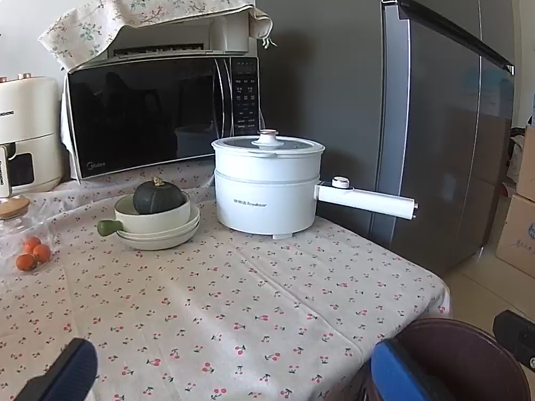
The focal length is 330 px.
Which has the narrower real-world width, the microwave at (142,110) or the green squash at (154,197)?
The green squash
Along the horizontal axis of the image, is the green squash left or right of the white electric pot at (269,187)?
Left
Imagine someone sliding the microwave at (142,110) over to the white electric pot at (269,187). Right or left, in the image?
Right
